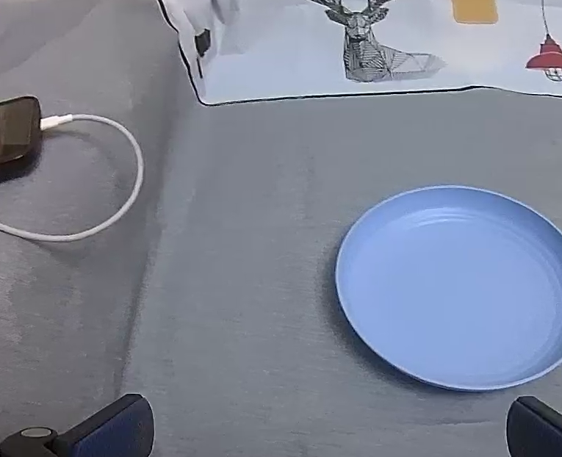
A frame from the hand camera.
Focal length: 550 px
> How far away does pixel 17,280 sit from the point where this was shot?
28.6 centimetres
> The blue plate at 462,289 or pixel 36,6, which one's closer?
The blue plate at 462,289
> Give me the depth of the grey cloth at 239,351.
39.4 centimetres
